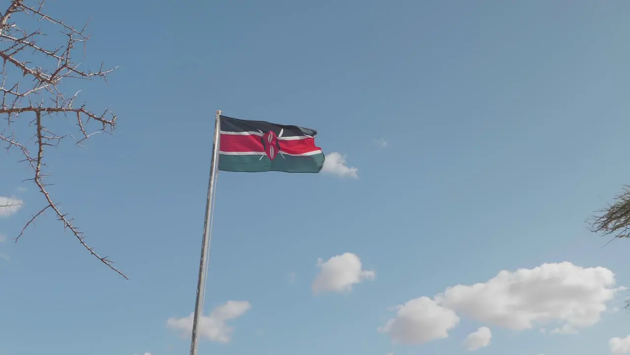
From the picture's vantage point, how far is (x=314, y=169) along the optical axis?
1631cm

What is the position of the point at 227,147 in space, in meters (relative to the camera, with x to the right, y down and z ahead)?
(-2.45, -0.85, 15.40)

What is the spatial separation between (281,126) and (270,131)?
0.37 metres

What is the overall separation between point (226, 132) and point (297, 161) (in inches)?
88.5

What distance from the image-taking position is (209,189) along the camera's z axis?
45.5 ft

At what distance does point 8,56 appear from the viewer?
16.8 ft

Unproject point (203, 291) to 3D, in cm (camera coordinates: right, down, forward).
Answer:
(-255, 259, 1258)

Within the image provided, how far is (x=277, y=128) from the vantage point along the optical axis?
53.3ft

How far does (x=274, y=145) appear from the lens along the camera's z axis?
632 inches

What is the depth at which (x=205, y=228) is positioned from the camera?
1318cm

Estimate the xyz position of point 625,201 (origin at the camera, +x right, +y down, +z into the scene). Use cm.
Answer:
(996, 77, 1767)

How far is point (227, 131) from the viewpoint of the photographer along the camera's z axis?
1561 cm

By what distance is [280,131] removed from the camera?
1622cm

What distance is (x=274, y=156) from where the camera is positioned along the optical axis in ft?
52.3

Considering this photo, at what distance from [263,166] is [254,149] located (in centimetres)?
55
